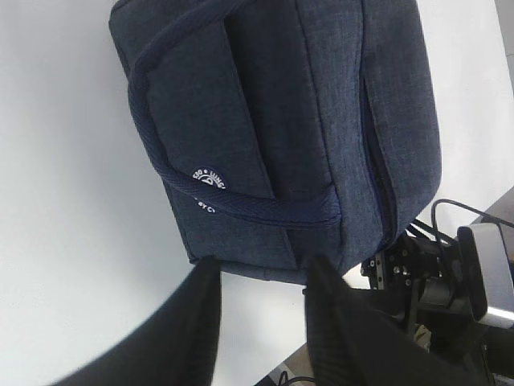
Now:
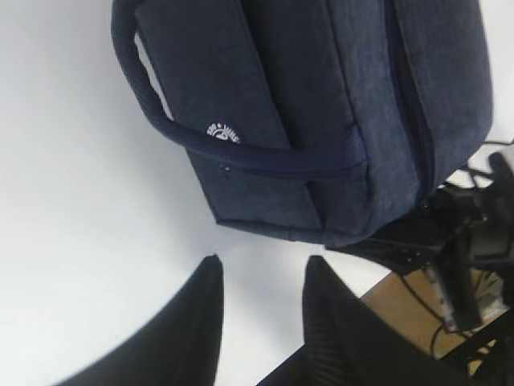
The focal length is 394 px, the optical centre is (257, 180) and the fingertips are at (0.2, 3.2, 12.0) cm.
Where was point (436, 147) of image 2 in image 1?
[398, 204]
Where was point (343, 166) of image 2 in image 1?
[321, 218]
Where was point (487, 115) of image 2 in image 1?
[437, 177]
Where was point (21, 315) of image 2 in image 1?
out of view
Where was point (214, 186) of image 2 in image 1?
[193, 226]
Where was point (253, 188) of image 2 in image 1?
[234, 230]
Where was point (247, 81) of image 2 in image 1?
[237, 135]
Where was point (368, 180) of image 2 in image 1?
[341, 231]
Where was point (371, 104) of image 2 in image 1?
[346, 165]
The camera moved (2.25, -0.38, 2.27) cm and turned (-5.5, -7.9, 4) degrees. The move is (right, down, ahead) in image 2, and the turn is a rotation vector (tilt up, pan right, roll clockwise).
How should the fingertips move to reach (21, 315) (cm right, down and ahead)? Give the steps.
In image 1: out of view, so can't triangulate
Depth ≈ 26.9 cm
Right of the camera ≈ -15.9 cm
Down from the camera ≈ 9.1 cm
Offset = (right, down, depth) - fingertips = (-15.9, 9.1, 26.9) - (0.2, 3.2, 12.0) = (-16.1, 5.9, 14.9) cm
Between the fingers? no
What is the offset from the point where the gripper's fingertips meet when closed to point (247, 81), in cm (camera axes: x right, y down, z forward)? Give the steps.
In image 1: (237, 135)
Lens distortion: small
Without the rotation = (237, 135) rotated by (5.5, 7.9, -4) degrees = (287, 96)
Shift in x = 287 - 247 = 40 px
Pixels from centre = 287 - 257 = 30 px
Depth = (focal length * move right - pixels from centre * move ahead) / shift = (394 * 2.25 - 30 * 2.27) / 40 = (886.5 - 68.1) / 40 = 818.4 / 40 = 20.5 cm
Right of the camera = (x - centre x) * depth / focal length = (247 - 257) * 20.5 / 394 = -0.5 cm
Down from the camera = (y - centre y) * depth / focal length = (81 - 180) * 20.5 / 394 = -5.2 cm
Offset = (right, down, depth) - fingertips = (-0.5, -5.2, 20.5) - (0.2, 3.2, 12.0) = (-0.7, -8.4, 8.5) cm
Between the fingers? no
